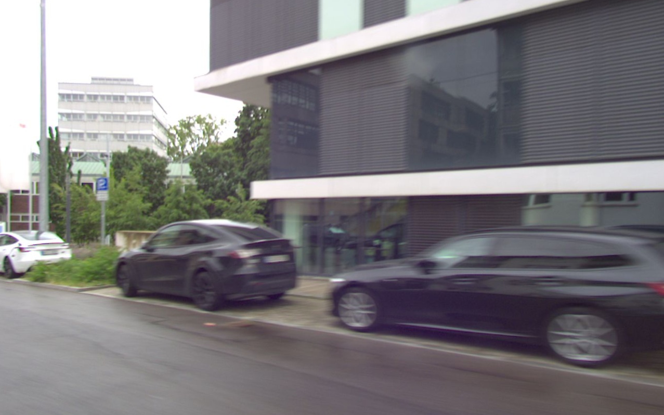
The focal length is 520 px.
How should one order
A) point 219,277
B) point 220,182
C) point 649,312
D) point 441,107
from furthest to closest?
point 220,182
point 441,107
point 219,277
point 649,312

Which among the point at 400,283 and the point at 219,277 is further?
the point at 219,277

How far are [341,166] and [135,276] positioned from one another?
19.7 feet

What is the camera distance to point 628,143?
10.0 meters

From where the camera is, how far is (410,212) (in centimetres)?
1271

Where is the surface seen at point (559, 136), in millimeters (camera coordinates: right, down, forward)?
(4487, -1366, 10765)

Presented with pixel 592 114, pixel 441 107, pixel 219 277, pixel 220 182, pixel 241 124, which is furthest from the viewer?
pixel 241 124

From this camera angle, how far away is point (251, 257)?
892 centimetres

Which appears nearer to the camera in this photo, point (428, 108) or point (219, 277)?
point (219, 277)

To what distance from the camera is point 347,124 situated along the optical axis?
543 inches

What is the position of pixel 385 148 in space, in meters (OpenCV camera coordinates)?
(1.31, -1.42, 13.11)

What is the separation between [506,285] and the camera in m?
6.10

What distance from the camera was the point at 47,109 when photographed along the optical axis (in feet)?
63.1

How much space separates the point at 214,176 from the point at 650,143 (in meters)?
51.0

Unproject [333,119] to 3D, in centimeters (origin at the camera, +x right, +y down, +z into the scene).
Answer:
(1, -230, 1416)

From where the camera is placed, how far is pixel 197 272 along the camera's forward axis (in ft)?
30.5

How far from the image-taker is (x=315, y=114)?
47.3ft

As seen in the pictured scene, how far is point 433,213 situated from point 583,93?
165 inches

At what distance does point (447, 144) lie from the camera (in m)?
12.1

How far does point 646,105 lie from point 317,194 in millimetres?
7412

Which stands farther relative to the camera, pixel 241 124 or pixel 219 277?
pixel 241 124

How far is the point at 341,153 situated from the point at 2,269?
36.5 feet

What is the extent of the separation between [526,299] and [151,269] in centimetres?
716
